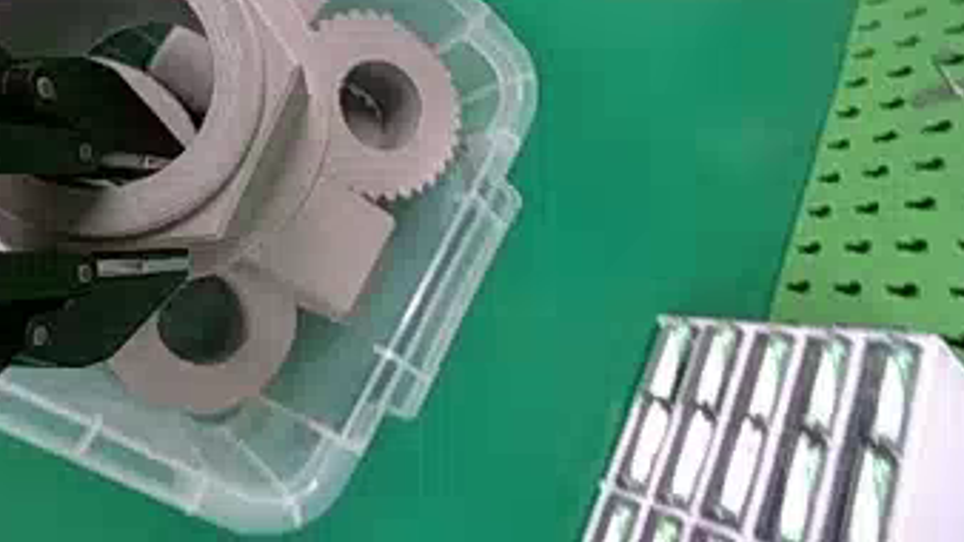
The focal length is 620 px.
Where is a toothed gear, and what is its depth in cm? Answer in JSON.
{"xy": [395, 129], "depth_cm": 37.8}
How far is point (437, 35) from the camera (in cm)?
35.6
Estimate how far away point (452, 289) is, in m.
0.316
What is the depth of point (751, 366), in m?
0.489
